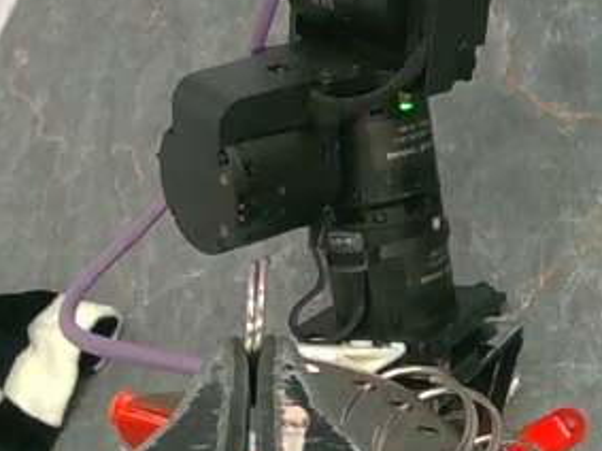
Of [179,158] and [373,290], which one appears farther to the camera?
[373,290]

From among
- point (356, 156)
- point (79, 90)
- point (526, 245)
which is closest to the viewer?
point (356, 156)

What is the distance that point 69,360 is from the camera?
641 mm

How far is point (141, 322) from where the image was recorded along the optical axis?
668 mm

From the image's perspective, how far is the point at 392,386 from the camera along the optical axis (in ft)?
1.225

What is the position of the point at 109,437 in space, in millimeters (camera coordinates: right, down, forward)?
(-132, 145, 624)

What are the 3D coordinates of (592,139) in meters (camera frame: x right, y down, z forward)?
(0.185, -0.055, 0.593)

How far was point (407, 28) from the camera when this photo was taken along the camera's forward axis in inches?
14.13

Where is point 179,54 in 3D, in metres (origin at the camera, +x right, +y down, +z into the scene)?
(-0.112, -0.158, 0.847)

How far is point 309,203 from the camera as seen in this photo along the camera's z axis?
37.0 centimetres

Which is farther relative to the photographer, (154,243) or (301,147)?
(154,243)

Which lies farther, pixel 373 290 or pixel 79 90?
pixel 79 90

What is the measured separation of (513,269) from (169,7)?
495 millimetres

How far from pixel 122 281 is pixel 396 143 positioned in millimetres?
373

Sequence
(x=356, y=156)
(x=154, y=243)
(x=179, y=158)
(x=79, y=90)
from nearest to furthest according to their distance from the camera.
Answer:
(x=179, y=158) → (x=356, y=156) → (x=154, y=243) → (x=79, y=90)

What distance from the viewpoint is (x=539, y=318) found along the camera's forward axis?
21.01 inches

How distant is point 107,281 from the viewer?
2.291 ft

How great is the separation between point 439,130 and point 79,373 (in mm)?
308

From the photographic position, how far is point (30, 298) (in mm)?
664

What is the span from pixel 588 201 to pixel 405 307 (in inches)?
8.55

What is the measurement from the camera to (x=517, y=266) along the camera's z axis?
0.561 m

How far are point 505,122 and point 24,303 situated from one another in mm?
364

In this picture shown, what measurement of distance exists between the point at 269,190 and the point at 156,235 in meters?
0.379
